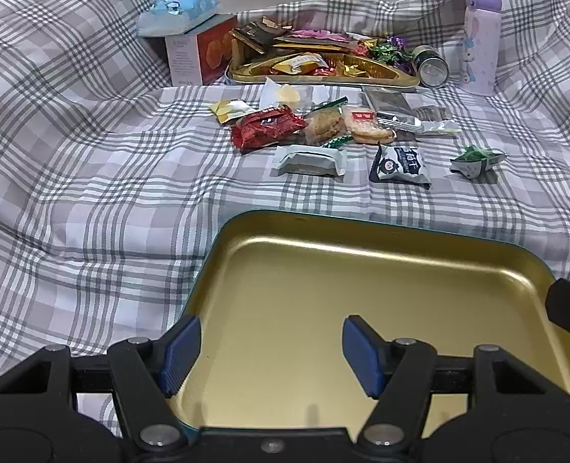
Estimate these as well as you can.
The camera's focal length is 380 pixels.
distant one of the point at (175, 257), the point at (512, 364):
The point at (175, 257).
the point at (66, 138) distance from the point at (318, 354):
38.6 cm.
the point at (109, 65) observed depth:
47.8 cm.
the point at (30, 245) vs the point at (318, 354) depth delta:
7.2 cm.
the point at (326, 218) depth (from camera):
33.1 cm.
